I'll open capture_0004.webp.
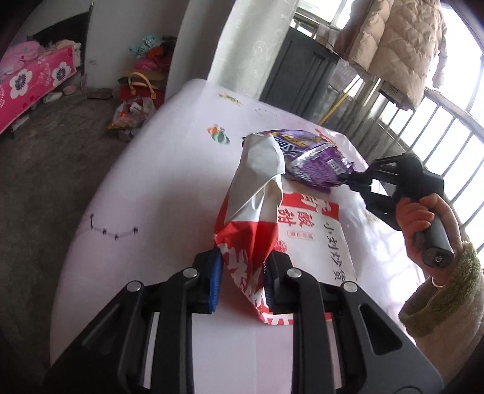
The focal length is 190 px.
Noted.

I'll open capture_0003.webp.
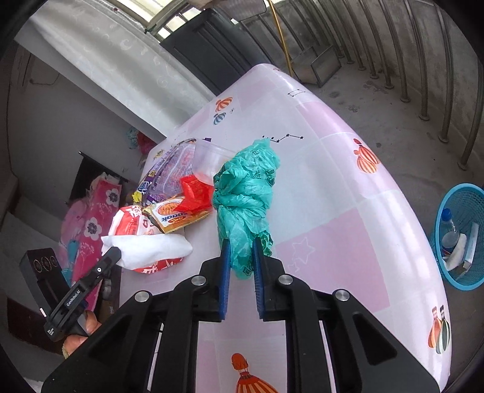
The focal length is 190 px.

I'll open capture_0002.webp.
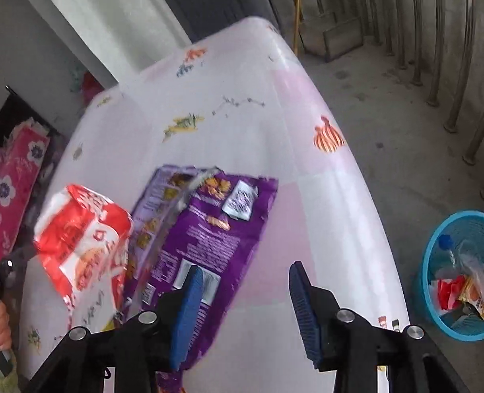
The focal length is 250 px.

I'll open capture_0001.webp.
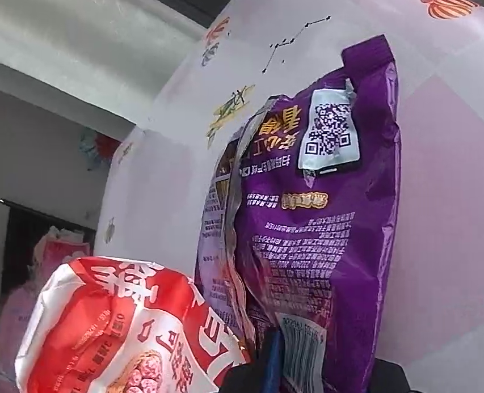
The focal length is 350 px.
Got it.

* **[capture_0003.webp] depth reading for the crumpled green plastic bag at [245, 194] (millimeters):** 131
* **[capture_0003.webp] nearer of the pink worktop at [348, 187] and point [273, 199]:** pink worktop at [348, 187]
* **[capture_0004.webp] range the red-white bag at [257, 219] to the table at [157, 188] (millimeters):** 117
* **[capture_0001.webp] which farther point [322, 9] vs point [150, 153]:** point [150, 153]
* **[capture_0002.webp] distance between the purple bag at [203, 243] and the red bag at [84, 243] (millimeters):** 156
